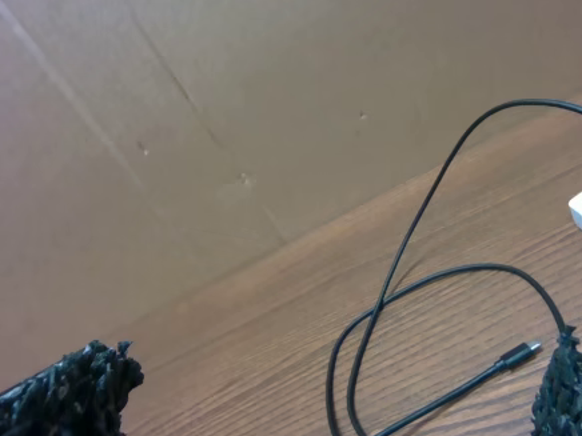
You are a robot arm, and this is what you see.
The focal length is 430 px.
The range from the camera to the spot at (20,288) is 76.4 centimetres.
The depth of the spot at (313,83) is 57.7 centimetres.
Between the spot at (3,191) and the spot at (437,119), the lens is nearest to the spot at (437,119).
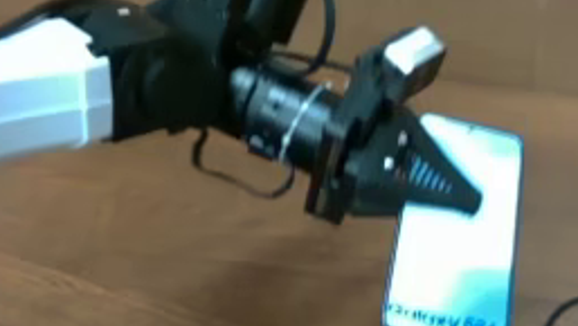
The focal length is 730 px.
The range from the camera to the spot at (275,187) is 77.8 centimetres.
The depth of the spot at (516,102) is 79.8 centimetres.
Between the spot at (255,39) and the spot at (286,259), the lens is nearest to the spot at (255,39).
